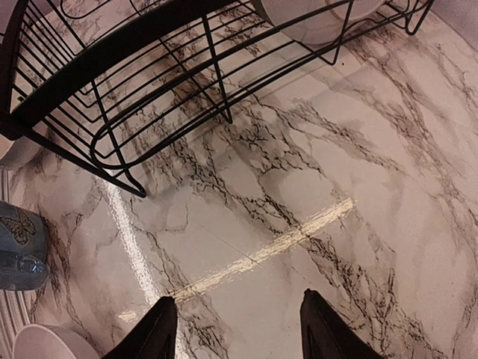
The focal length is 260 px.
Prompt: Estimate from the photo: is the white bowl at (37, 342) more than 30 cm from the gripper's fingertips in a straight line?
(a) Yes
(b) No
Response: (b)

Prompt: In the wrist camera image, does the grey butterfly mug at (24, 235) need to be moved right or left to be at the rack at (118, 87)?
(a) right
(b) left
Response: (a)

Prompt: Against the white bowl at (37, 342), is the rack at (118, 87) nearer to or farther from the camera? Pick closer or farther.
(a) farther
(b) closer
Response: (a)

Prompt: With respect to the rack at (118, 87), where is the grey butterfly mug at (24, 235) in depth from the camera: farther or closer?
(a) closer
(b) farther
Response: (a)

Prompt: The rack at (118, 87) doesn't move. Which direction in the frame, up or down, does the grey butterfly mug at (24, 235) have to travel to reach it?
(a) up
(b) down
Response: (a)

